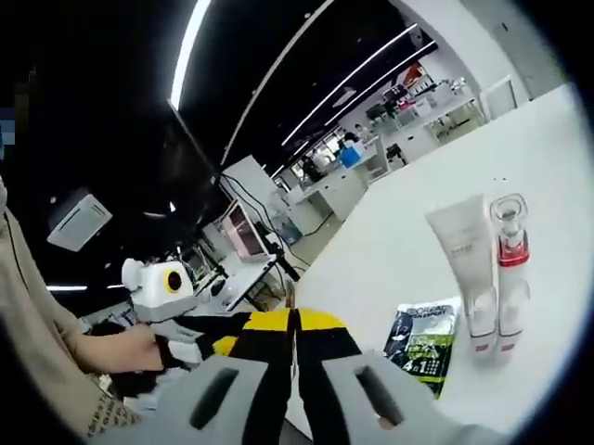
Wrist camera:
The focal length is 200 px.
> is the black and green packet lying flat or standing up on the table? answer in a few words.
lying flat
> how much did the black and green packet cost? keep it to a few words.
can't tell from the photo
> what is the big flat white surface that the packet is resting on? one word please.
table
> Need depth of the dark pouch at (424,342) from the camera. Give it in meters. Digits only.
0.19
